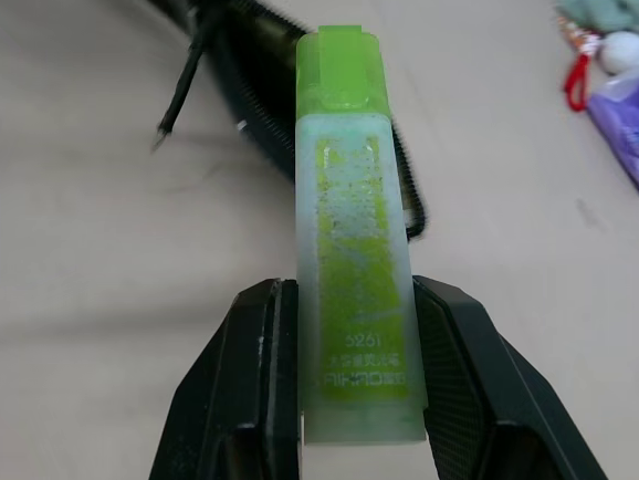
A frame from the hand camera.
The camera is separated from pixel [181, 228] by 21.3 centimeters.
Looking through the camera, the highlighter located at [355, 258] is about 9.1 centimeters away.
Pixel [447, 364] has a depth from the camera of 7.1 centimeters.
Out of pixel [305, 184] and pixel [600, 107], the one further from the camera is pixel [600, 107].
